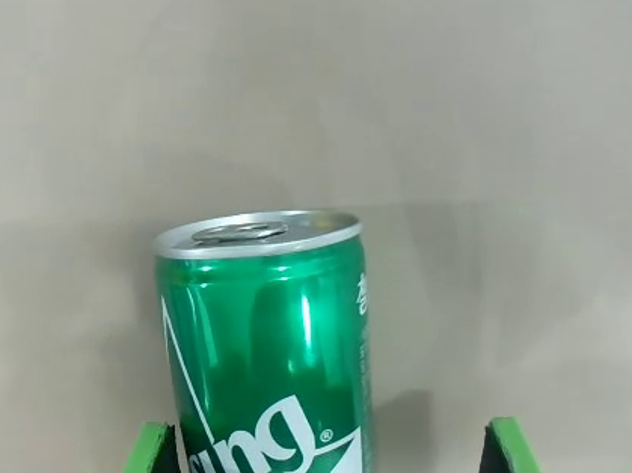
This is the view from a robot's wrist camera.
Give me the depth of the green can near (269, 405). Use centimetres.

11.4

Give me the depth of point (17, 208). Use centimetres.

15.6

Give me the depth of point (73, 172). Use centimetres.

15.4

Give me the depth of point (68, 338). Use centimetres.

16.4

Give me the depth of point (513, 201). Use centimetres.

15.6

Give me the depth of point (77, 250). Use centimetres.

15.9

